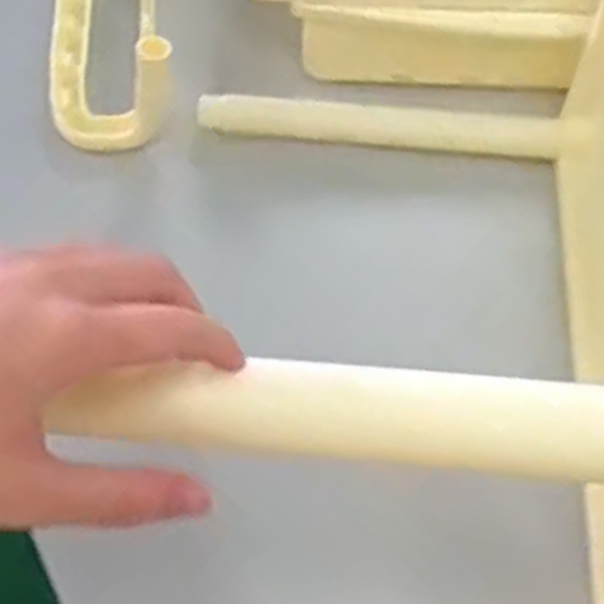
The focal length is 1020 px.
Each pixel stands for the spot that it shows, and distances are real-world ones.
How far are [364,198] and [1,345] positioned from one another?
0.619 meters

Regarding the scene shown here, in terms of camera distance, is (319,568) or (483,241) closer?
(319,568)

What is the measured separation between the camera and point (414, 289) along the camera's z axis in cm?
85.6

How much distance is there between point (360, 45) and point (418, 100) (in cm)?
7.0

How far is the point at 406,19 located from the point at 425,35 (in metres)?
0.023

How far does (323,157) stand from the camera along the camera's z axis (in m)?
0.849

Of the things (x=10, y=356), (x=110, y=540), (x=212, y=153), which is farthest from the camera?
(x=212, y=153)

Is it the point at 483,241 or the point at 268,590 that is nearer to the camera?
the point at 268,590

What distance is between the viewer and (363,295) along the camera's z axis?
2.827ft

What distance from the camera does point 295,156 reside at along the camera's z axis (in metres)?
0.847

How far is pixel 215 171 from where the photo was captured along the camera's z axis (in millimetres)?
840

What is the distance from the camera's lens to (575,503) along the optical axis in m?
0.649

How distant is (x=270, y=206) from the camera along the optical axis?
0.854 m

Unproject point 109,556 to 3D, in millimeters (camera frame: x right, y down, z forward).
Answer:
(-115, 151, 602)

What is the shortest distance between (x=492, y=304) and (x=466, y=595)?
280mm

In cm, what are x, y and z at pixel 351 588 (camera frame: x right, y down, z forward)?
(3.1, 17.9, 63.6)

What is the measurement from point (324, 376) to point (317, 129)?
1.782 feet

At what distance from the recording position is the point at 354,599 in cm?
63.5

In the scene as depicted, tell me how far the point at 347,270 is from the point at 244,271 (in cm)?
8.7

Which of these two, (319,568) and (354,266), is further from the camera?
(354,266)

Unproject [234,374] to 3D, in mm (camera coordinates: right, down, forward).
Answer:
(-21, 23, 319)

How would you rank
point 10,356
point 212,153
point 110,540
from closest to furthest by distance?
point 10,356 < point 110,540 < point 212,153

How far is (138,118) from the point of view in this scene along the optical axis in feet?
2.713
